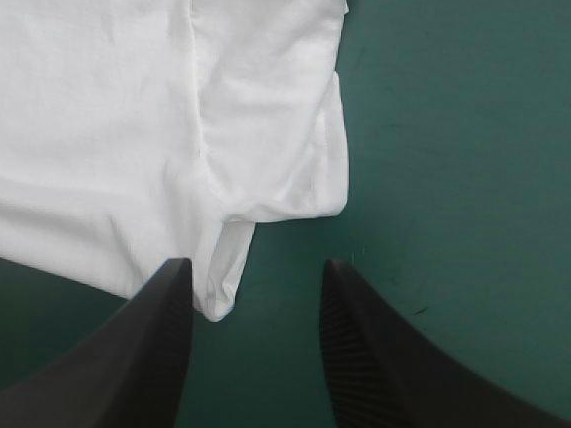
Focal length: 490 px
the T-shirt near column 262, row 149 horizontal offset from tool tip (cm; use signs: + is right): 0.5
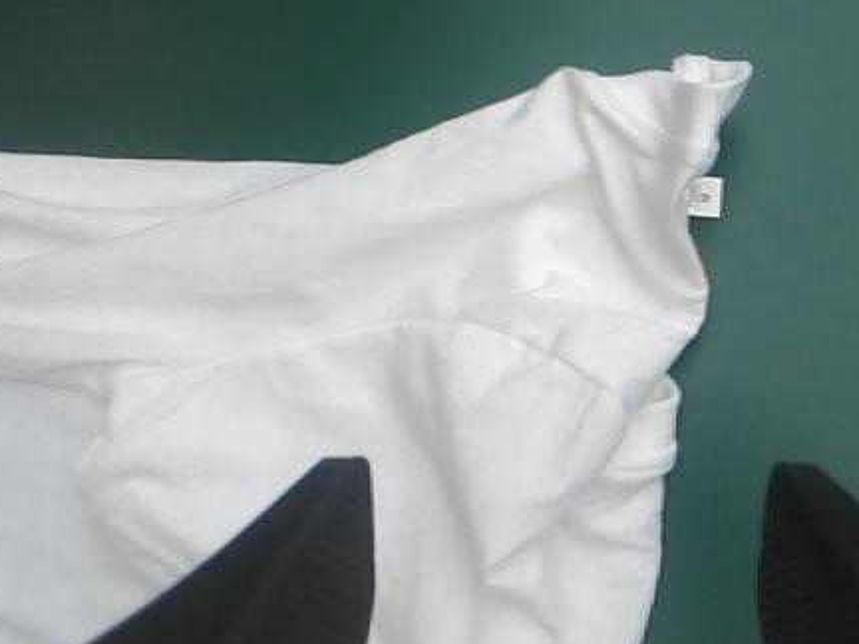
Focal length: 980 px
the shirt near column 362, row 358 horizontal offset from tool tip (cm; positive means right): -7.5
